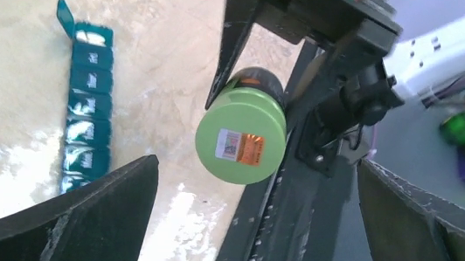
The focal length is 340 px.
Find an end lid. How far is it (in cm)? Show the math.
Pixel: (66, 17)
Opposite edges: (57, 2), (74, 35)
Apparent size = √((74 - 57)² + (35 - 2)²) = 37 px
Actual size ≈ 3.8 cm
Distance = focal length · actual size / apparent size = 340 · 3.8 / 37 = 34.9 cm
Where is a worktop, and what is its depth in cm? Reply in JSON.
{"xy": [182, 53], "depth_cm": 46.2}
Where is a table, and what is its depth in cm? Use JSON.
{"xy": [173, 10], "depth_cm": 48.6}
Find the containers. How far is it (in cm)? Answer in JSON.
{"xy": [241, 136], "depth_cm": 18.6}
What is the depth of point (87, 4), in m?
0.41
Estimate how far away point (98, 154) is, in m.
0.32
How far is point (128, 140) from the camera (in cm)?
36.7
